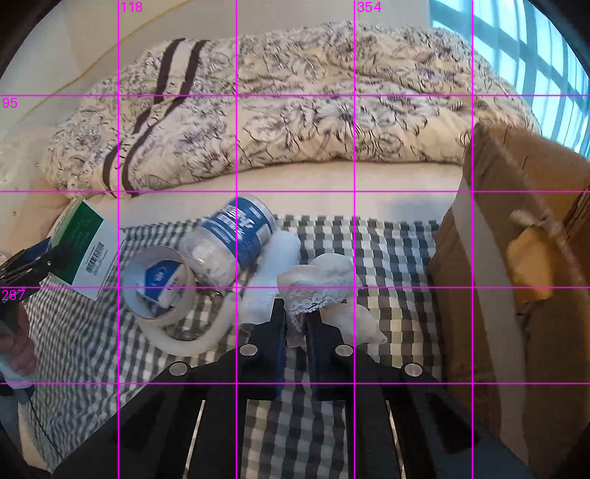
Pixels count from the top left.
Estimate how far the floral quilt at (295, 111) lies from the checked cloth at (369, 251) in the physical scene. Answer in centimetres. 23.6 centimeters or so.
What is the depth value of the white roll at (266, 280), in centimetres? It's roughly 17.5 centimeters from the lens.
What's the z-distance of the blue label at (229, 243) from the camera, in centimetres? Approximately 19.0 centimeters.
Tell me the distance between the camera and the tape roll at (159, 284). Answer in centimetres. 20.4 centimeters from the camera.
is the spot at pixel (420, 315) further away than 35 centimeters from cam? nope
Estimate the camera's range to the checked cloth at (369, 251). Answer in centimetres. About 20.5 centimeters.
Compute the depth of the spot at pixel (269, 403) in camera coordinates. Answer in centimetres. Approximately 14.8 centimeters.
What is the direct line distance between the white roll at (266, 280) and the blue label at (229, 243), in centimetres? Roughly 4.7 centimeters in a straight line.
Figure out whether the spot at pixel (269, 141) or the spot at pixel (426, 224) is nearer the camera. The spot at pixel (426, 224), it seems.
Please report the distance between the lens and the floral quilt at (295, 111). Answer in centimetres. About 29.6 centimeters from the camera.
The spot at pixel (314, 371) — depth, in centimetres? Around 7.2 centimeters.
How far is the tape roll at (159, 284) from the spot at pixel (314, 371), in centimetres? ~19.8 centimeters
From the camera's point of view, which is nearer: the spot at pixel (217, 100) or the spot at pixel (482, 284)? The closer one is the spot at pixel (482, 284).
